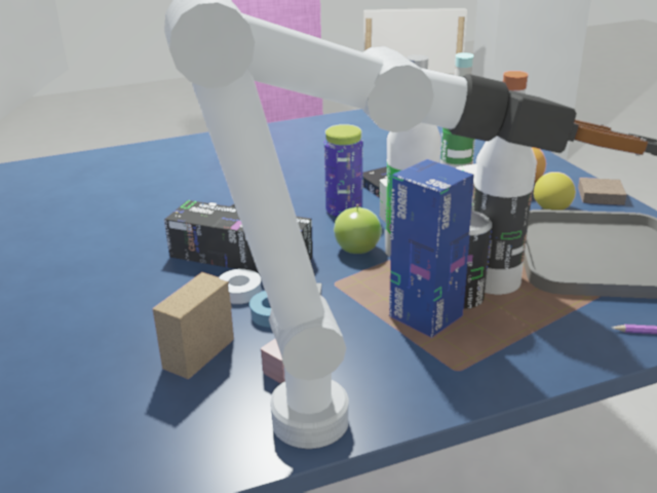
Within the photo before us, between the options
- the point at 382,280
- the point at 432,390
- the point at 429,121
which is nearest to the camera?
the point at 429,121

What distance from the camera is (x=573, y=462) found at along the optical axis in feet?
6.354

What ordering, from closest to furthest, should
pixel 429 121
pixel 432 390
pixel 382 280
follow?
pixel 429 121 < pixel 432 390 < pixel 382 280

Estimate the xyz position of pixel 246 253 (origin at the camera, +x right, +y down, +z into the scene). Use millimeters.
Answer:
(-121, 10, 1070)

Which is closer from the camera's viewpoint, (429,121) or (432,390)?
(429,121)

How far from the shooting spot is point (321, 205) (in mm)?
1279

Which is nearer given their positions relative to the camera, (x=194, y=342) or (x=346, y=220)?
(x=194, y=342)

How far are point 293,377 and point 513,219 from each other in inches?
15.57

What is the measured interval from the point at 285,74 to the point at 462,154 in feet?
2.501

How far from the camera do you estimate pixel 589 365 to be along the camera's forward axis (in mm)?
880

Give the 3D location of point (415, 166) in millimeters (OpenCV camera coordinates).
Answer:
(107, -98, 894)

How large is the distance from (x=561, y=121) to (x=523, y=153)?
0.256m

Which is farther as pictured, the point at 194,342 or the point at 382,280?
the point at 382,280

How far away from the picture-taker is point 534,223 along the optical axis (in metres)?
1.198

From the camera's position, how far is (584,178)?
1.308m

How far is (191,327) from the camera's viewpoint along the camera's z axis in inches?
33.39

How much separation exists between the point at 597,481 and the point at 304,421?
1403 millimetres

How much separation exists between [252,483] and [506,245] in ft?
1.550

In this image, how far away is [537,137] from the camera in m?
0.679

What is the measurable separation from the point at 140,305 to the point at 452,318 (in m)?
0.431

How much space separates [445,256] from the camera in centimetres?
88.7

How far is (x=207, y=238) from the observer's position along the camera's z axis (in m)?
1.083

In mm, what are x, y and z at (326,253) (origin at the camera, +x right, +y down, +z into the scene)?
(-3, 10, 1131)
